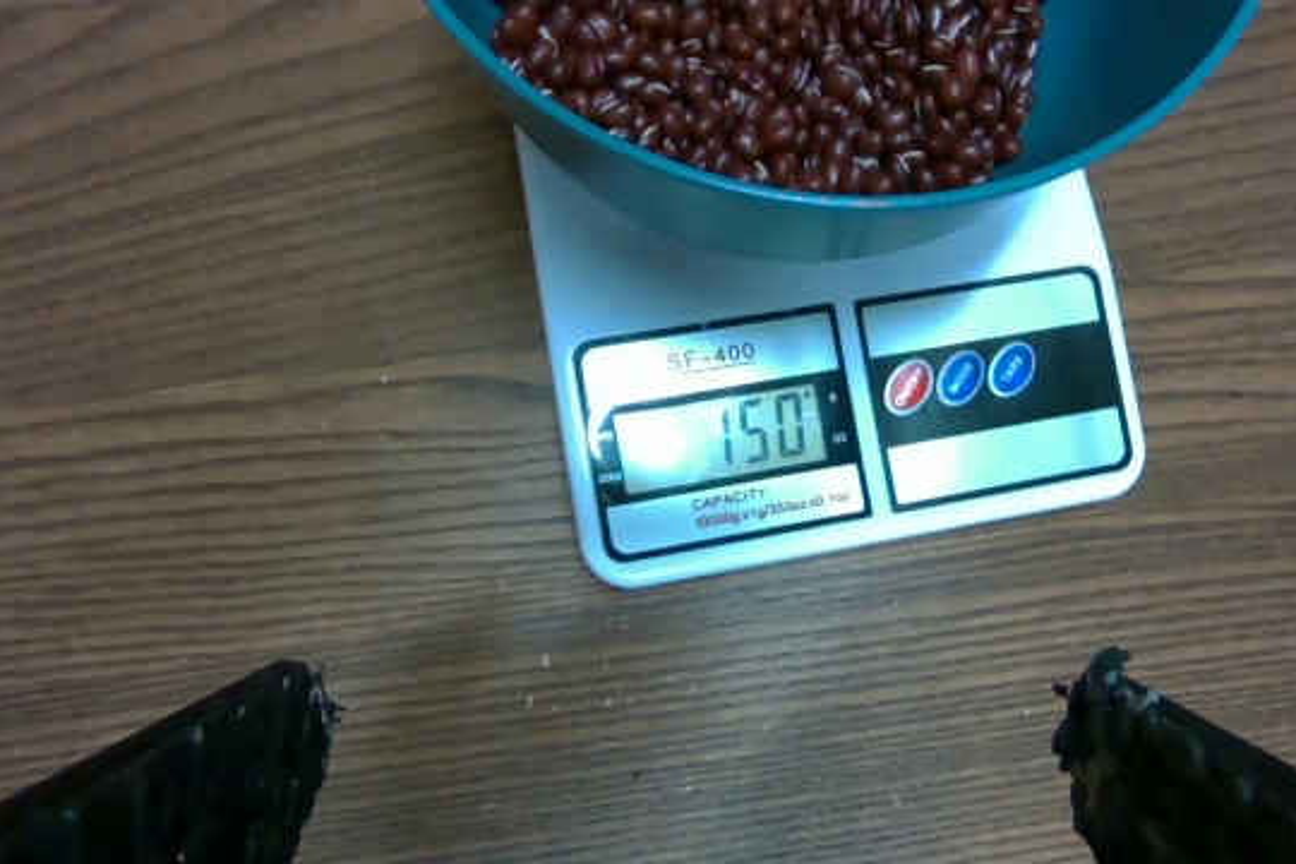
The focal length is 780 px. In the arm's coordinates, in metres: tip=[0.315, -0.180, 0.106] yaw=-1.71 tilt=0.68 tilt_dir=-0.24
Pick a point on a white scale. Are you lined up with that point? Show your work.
White scale: pixel (814, 409)
Going straight down, the gripper lands at: (670, 656)
Offset right in the picture: about 0.035 m
Offset up in the picture: about 0.062 m
Picture right, in the arm's axes = (cos(yaw), sin(yaw)) = (cos(-1.71), sin(-1.71)) = (-0.139, -0.990)
Picture up, in the arm's axes = (-sin(yaw), cos(yaw)) = (0.990, -0.139)
Move = offset right * picture right + offset up * picture up = 0.035 * (-0.139, -0.990) + 0.062 * (0.990, -0.139) = (0.057, -0.043) m
Goal = tip + move = (0.315, -0.180) + (0.057, -0.043) = (0.372, -0.223) m
Length of the move = sqrt(0.057^2 + (-0.043)^2) = 0.071 m
Lined up (within 0.02 m)? 0.071 >= 0.02, so no
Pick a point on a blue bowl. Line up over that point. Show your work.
Blue bowl: pixel (1129, 56)
Going straight down, the gripper lands at: (670, 656)
Offset right in the picture: about 0.088 m
Offset up in the picture: about 0.123 m
Picture right, in the arm's axes = (cos(yaw), sin(yaw)) = (cos(-1.71), sin(-1.71)) = (-0.139, -0.990)
Picture up, in the arm's axes = (-sin(yaw), cos(yaw)) = (0.990, -0.139)
Move = offset right * picture right + offset up * picture up = 0.088 * (-0.139, -0.990) + 0.123 * (0.990, -0.139) = (0.110, -0.104) m
Goal = tip + move = (0.315, -0.180) + (0.110, -0.104) = (0.425, -0.284) m
Length of the move = sqrt(0.110^2 + (-0.104)^2) = 0.151 m
Lined up to begin with (within 0.02 m)? 0.151 >= 0.02, so no
